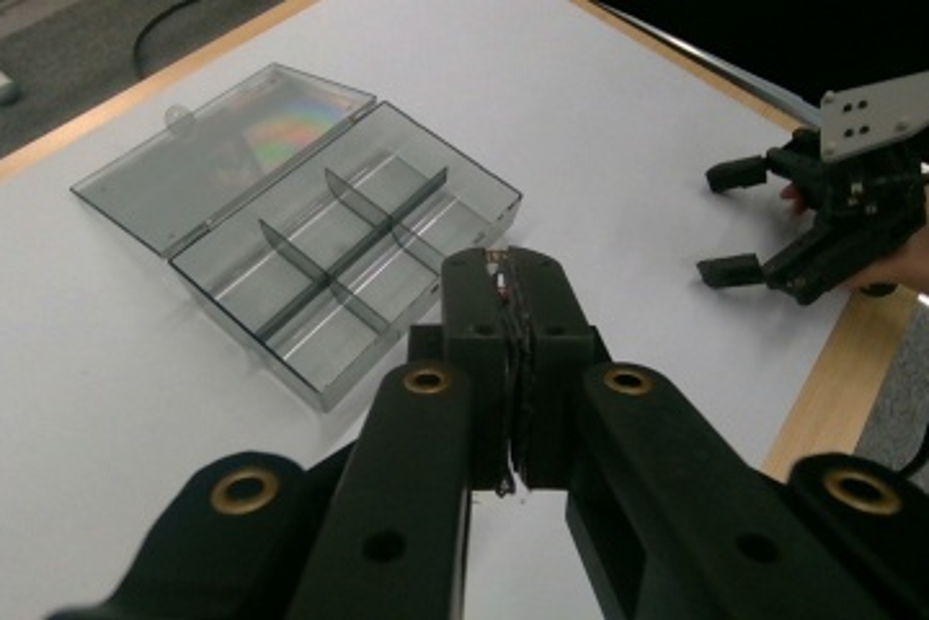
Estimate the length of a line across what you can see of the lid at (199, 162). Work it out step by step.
Real size ≈ 18.3 cm
Endpoints: (117, 223), (314, 78)
Apparent size = √((314 − 117)² + (223 − 78)²) = 245 px
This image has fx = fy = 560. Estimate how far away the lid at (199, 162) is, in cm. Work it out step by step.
Distance from the camera = focal length × real size ÷ apparent size = 560 × 18.3 ÷ 245 = 41.8 cm
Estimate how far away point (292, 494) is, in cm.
6.0
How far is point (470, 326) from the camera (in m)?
0.088
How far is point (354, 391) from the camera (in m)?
0.339
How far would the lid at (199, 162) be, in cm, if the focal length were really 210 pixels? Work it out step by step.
Distance from the camera = focal length × real size ÷ apparent size = 210 × 18.3 ÷ 245 = 15.7 cm
